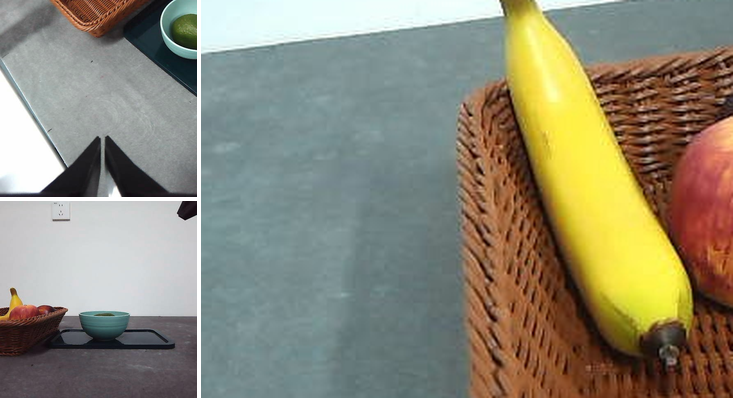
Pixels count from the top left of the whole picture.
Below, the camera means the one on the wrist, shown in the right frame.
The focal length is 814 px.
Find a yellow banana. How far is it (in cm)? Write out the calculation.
Location: (587, 182)
Edge pixels: (537, 186), (619, 144)
Apparent size = sqrt((619 - 537)^2 + (186 - 144)^2) = 92 px
True size ≈ 3.8 cm
Depth = focal length * true size / apparent size = 814 * 3.8 / 92 = 33.6 cm
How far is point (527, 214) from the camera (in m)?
0.34
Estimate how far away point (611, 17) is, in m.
0.67
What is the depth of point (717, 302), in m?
0.31
